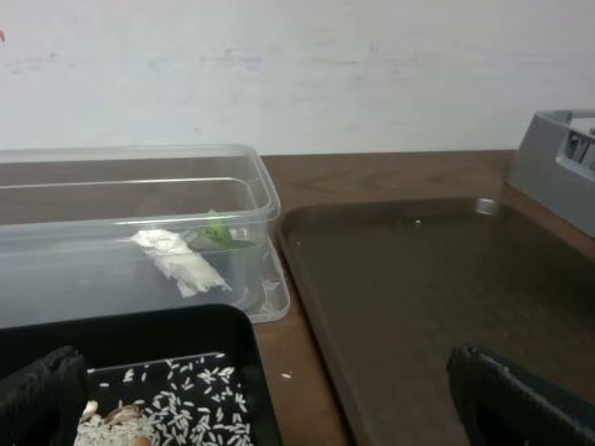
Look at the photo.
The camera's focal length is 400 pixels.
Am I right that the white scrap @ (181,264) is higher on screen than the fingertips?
Yes.
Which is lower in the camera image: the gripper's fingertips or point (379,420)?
Point (379,420) is lower in the camera image.
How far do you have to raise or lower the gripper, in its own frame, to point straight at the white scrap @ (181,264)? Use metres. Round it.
Move the gripper 0.08 m down.
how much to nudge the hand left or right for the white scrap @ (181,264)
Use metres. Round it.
0.06 m to the left, approximately.
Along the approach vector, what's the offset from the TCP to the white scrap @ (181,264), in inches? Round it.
Close to 7 in.
